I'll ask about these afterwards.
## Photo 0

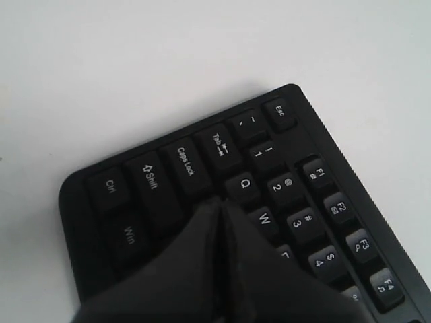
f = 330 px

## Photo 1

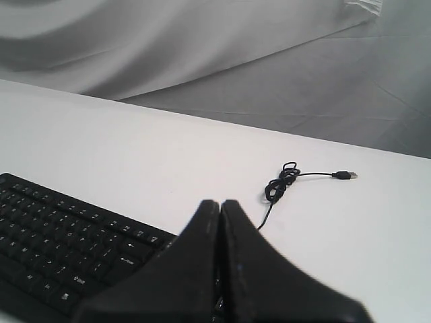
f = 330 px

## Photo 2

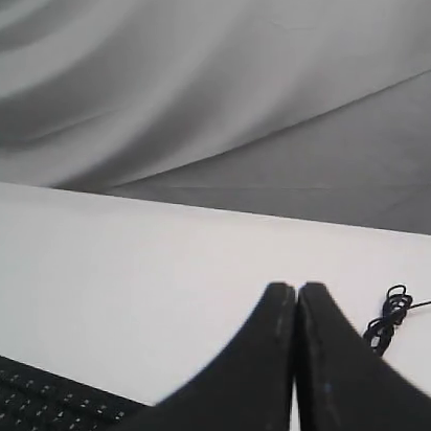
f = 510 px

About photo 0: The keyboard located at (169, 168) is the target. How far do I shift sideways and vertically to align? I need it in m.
left 0.024 m, up 0.007 m

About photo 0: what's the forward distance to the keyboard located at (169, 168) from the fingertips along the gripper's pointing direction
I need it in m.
around 0.050 m

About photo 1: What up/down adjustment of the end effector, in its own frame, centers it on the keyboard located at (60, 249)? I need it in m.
down 0.149 m

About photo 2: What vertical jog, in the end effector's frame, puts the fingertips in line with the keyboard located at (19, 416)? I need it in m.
down 0.239 m

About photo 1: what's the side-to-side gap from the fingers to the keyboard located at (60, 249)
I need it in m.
left 0.162 m

